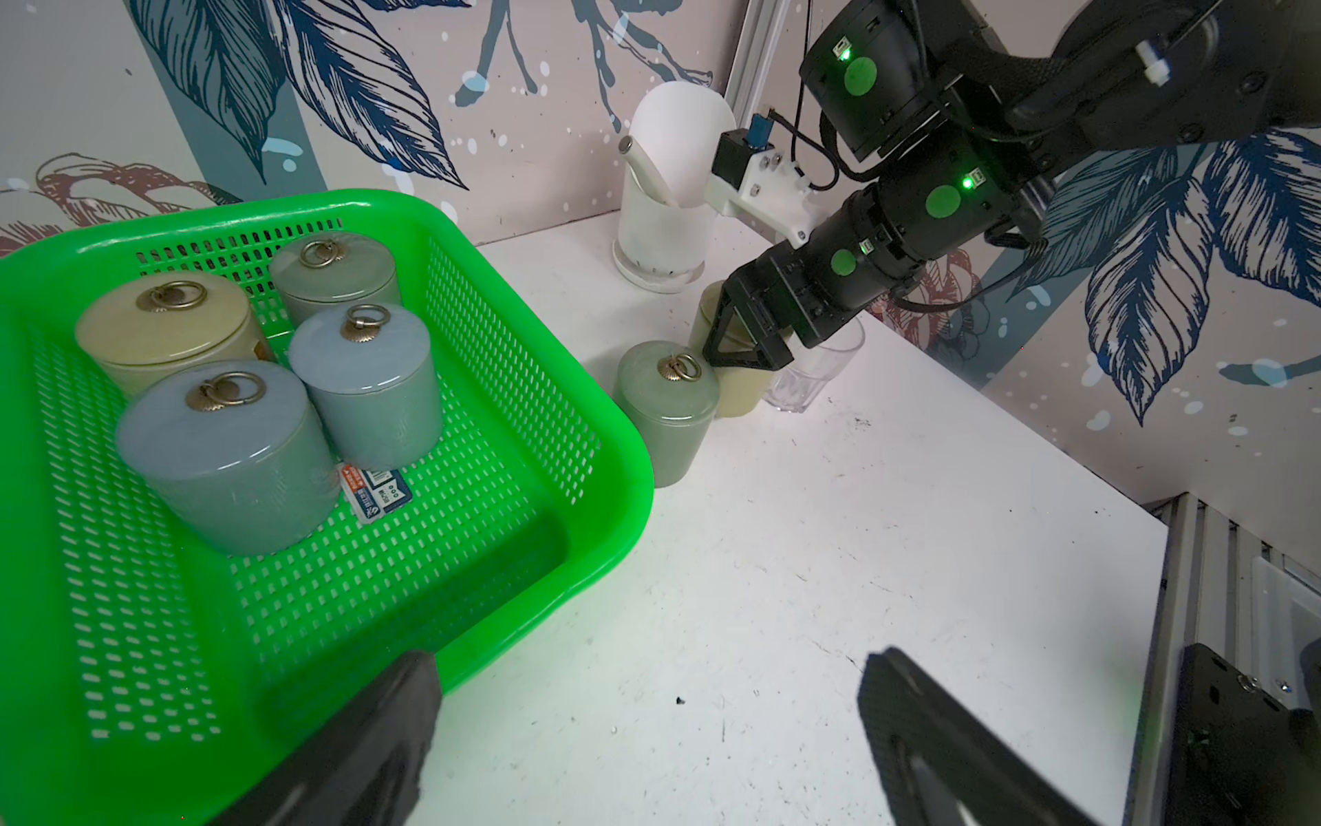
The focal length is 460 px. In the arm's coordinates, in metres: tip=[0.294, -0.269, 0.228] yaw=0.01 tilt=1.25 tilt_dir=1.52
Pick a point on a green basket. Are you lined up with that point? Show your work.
Green basket: pixel (623, 458)
Where the gripper would land if lowered vertically: (571, 802)
Gap right in the picture ≈ 0.005 m
Gap up in the picture ≈ 0.143 m
Picture right, in the arm's axes = (cos(yaw), sin(yaw)) = (cos(0.01), sin(0.01)) = (1.000, 0.010)
Picture up, in the arm's axes = (-sin(yaw), cos(yaw)) = (-0.010, 1.000)
Move = gap right × picture right + gap up × picture up = 0.005 × (1.000, 0.010) + 0.143 × (-0.010, 1.000) = (0.004, 0.143) m
New position = tip + move = (0.294, -0.269) + (0.004, 0.143) = (0.298, -0.126) m
Length of the move = √(0.004² + 0.143²) = 0.143 m
Lined up (within 0.02 m)? 0.143 ≥ 0.02, so no
